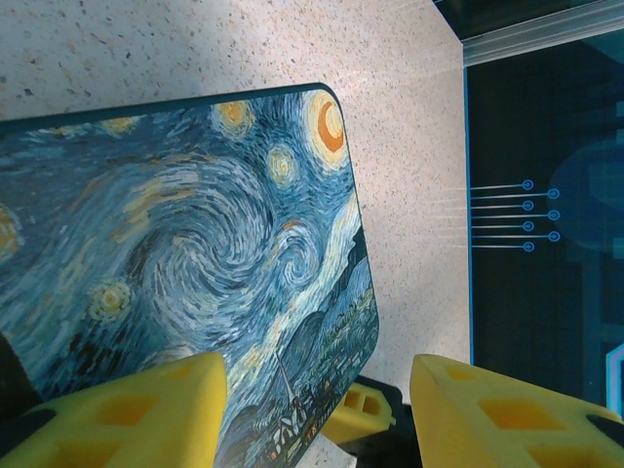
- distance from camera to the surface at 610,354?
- About 0.615 m
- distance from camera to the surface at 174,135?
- About 0.099 m
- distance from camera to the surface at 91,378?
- About 0.081 m
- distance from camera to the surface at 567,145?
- About 0.636 m
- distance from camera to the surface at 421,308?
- About 0.468 m
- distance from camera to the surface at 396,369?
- About 0.402 m
